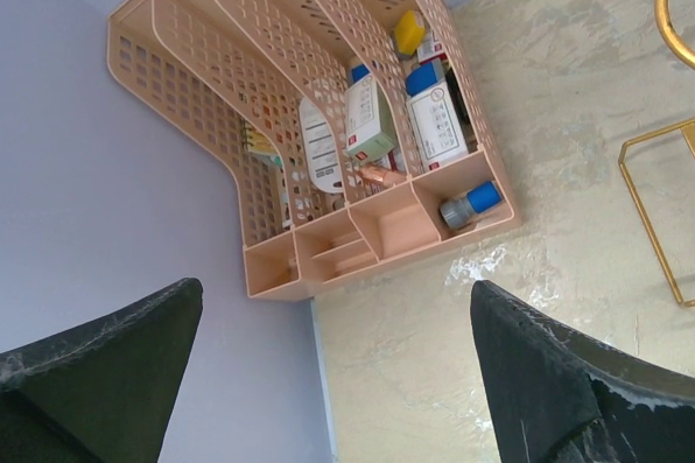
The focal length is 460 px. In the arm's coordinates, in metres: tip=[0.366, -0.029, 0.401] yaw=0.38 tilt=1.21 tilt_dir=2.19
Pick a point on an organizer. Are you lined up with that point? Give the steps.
Organizer: at (251, 25)
Spot straight below the gripper: (548, 334)
Gap right in the image: about -0.219 m
Gap up in the image: about 0.311 m
Image right, in the arm's axes = (cos(yaw), sin(yaw)) = (cos(0.38), sin(0.38)) = (0.929, 0.371)
Image up, in the arm's axes = (-sin(yaw), cos(yaw)) = (-0.371, 0.929)
Move = gap right * image right + gap up * image up = -0.219 * (0.929, 0.371) + 0.311 * (-0.371, 0.929) = (-0.319, 0.208) m
Target = tip + move = (0.366, -0.029) + (-0.319, 0.208) = (0.047, 0.179) m
Distance to move = sqrt((-0.319)^2 + 0.208^2) = 0.381 m
Lined up (within 0.02 m)? 0.381 >= 0.02, so no
